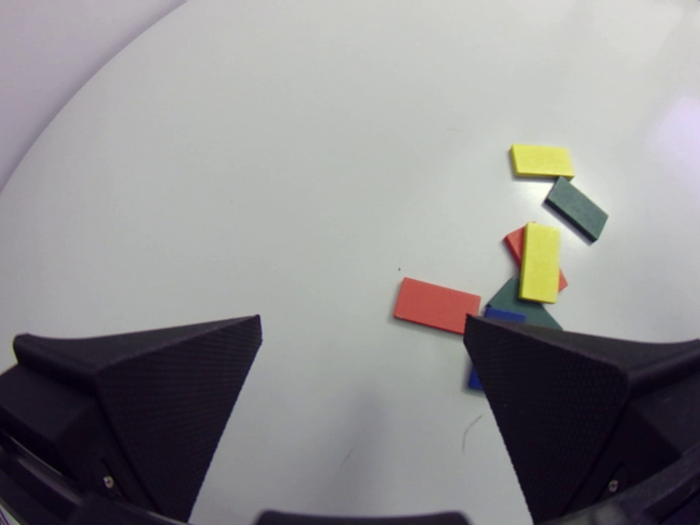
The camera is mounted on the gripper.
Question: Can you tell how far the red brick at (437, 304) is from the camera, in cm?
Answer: around 16.3 cm

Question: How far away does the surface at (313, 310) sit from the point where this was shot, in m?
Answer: around 0.176 m

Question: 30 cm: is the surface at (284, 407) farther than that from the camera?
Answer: no

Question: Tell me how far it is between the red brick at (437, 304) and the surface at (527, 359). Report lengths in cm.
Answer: around 9.3 cm

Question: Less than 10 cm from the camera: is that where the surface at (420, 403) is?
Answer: no

